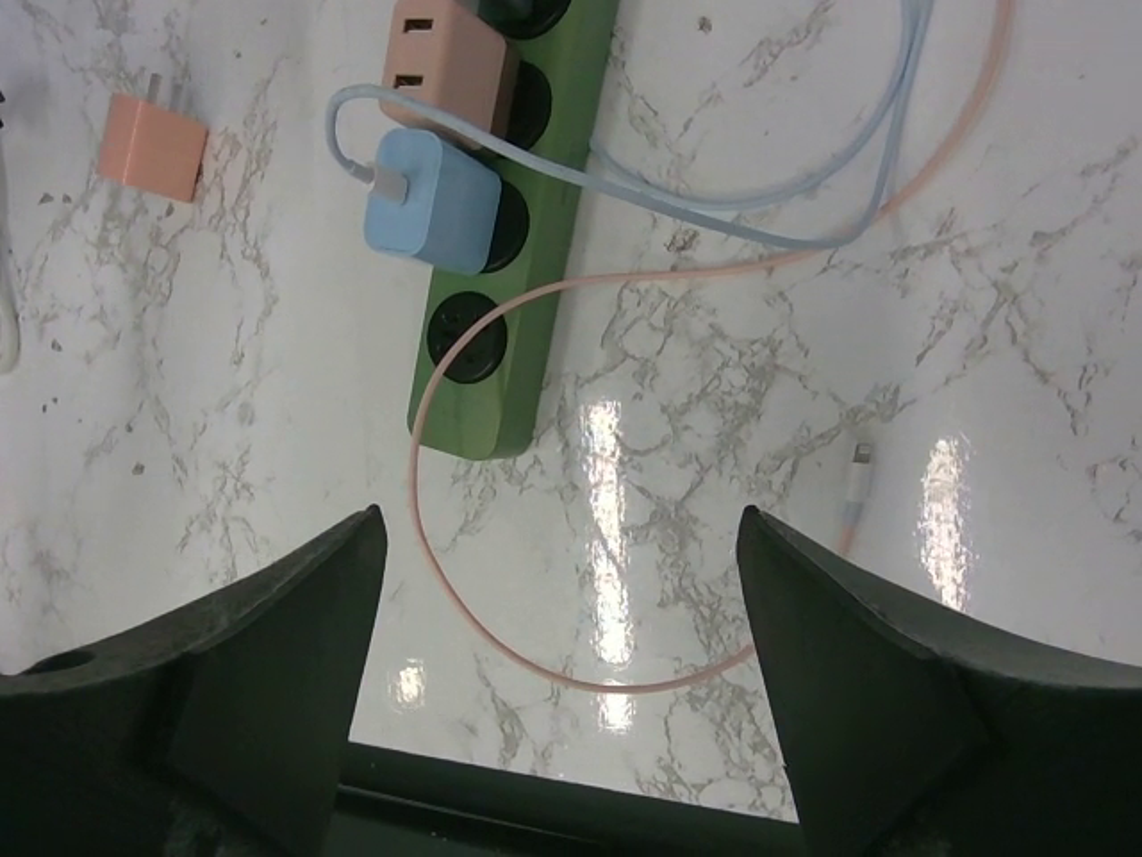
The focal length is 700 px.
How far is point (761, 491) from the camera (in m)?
0.267
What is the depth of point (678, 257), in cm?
27.7
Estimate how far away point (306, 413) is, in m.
0.355
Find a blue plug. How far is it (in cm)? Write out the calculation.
Pixel: (430, 215)
Edge pixels: (422, 259), (445, 141)
Size in the image = sqrt((445 - 422)^2 + (259 - 141)^2) = 120 px
Real size: about 3.9 cm
Depth = focal length * real size / size in the image = 700 * 3.9 / 120 = 22.8 cm
